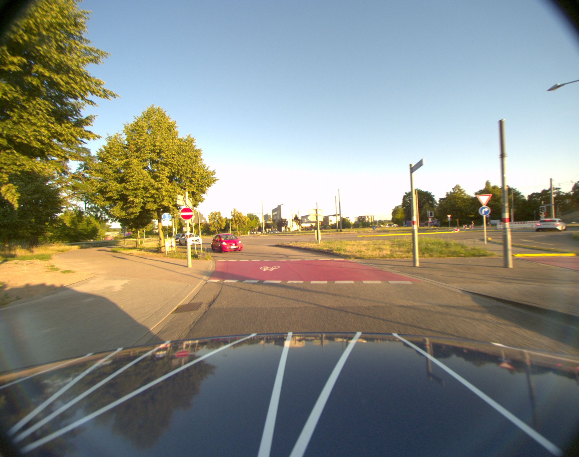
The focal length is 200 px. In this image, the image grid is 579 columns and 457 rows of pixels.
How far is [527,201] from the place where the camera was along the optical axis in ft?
245

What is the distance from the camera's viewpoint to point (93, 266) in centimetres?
1147

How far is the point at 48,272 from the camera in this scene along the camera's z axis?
990cm

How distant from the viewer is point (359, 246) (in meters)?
14.0

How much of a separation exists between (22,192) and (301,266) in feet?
81.5

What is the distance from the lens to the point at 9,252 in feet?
59.0

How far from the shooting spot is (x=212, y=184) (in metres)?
17.9

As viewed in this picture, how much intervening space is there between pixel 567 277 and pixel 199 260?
1435cm

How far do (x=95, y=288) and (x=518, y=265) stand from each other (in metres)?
14.5

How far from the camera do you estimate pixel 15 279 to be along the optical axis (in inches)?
331

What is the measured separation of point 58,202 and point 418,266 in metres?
29.3

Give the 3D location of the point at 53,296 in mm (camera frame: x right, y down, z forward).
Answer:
(-7212, 1980, 6181)

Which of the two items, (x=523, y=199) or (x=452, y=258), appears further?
(x=523, y=199)

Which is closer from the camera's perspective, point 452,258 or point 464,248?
point 452,258

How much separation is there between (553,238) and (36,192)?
44019 millimetres

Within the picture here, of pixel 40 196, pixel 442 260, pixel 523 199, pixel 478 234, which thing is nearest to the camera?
pixel 442 260

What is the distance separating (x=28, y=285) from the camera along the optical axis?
24.5 feet

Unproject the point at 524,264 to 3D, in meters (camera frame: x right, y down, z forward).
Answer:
(8.32, 1.22, 7.22)

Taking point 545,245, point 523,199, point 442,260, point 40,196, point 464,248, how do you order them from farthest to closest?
point 523,199, point 40,196, point 545,245, point 464,248, point 442,260

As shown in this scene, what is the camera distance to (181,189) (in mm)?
17454

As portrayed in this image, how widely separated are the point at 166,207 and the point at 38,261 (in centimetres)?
988

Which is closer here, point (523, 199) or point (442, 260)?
point (442, 260)

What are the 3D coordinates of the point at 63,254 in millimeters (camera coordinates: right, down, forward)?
(-22327, 2288, 20010)
